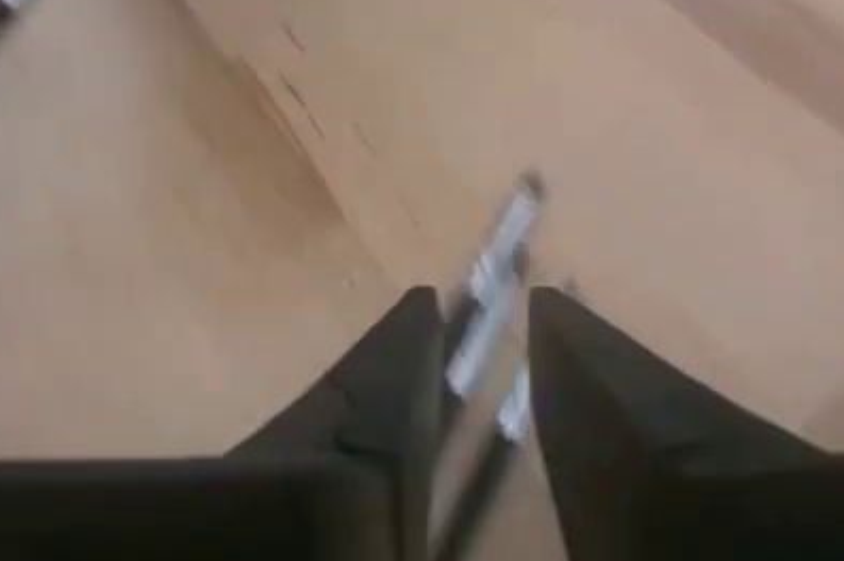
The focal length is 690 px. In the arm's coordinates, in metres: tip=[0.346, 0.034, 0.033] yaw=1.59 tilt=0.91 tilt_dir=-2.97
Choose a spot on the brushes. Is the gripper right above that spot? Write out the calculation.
Brushes: at (494, 307)
Spot straight below the gripper: (512, 396)
Offset right in the picture ≈ -0.004 m
Offset up in the picture ≈ 0.021 m
Picture right, in the arm's axes = (cos(yaw), sin(yaw)) = (cos(1.59), sin(1.59)) = (-0.019, 1.000)
Picture up, in the arm's axes = (-sin(yaw), cos(yaw)) = (-1.000, -0.019)
Move = offset right × picture right + offset up × picture up = -0.004 × (-0.019, 1.000) + 0.021 × (-1.000, -0.019) = (-0.021, -0.004) m
Goal = tip + move = (0.346, 0.034) + (-0.021, -0.004) = (0.325, 0.030) m
Length of the move = √((-0.021)² + (-0.004)²) = 0.021 m
Lined up (within 0.02 m)? 0.021 ≥ 0.02, so no
